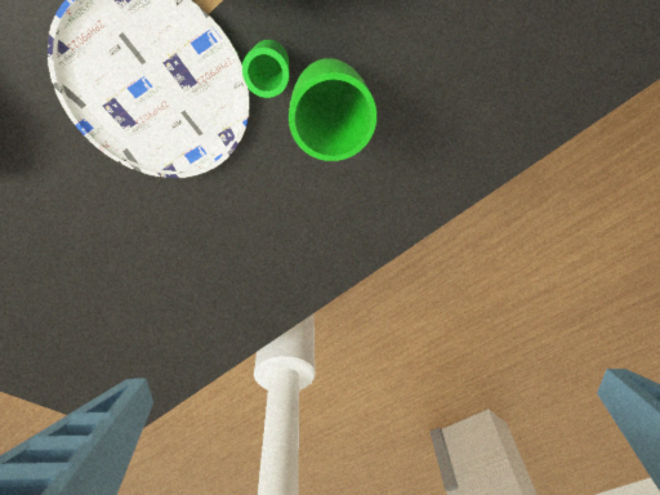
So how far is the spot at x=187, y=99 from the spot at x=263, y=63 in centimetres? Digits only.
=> 8
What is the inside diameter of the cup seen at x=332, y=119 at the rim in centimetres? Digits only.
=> 5
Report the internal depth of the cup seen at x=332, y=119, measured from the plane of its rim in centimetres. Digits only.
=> 9
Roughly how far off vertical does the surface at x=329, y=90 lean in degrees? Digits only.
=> 90
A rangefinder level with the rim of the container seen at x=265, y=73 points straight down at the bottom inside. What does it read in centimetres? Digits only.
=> 4
